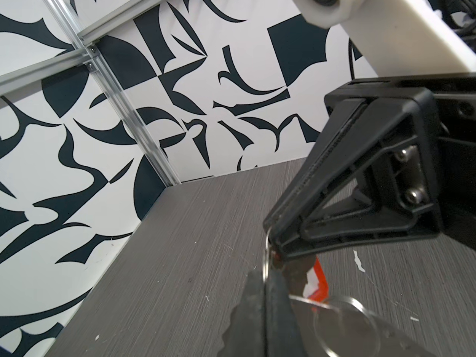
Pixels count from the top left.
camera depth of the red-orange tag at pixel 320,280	13 centimetres
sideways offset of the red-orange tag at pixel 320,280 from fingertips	right 3 centimetres
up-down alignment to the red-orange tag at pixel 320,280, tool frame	down 3 centimetres
